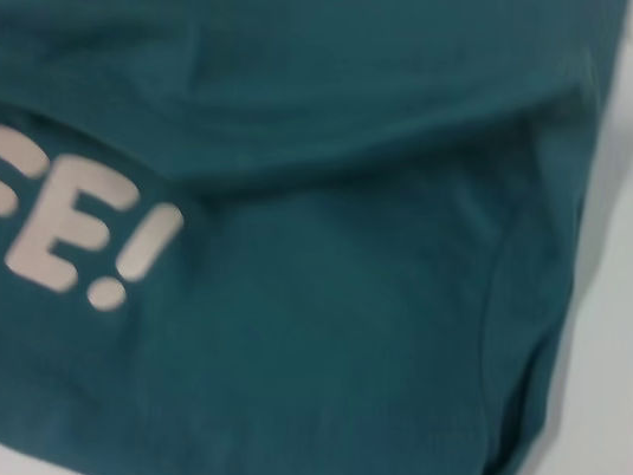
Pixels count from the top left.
Give me the depth of the spot at (x=302, y=311).
26.6 centimetres.
Is the spot at (x=126, y=446) out past 60 centimetres from the camera? Return a boolean.
False
Distance of the spot at (x=593, y=457) from the lens?
25.2 centimetres.
